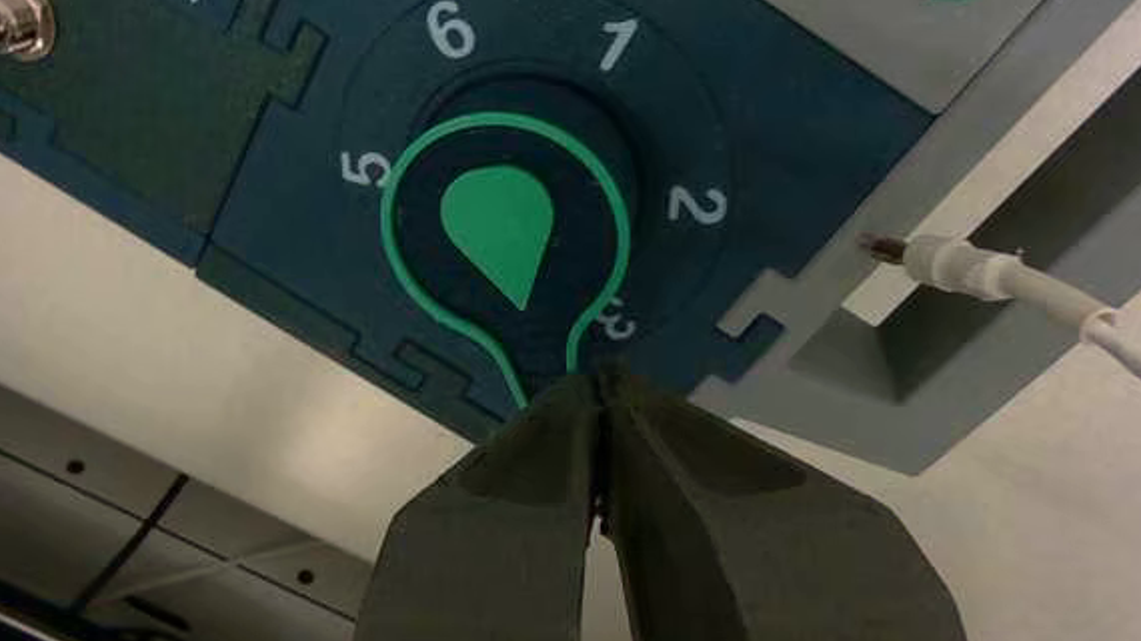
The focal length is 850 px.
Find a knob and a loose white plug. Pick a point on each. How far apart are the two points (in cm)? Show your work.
Knob: at (503, 229), depth ≈ 13.8 cm
Loose white plug: at (951, 263), depth ≈ 12.2 cm
Offset in the image plane ≈ 6.6 cm
Depth offset = 13.8 - 12.2 = 1.6 cm
Total distance = √(offset in the image plane² + depth offset²) = √(6.6² + 1.6²) = 6.8 cm
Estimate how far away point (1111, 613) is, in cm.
28.0
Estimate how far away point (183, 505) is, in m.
0.48
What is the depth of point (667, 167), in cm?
15.1
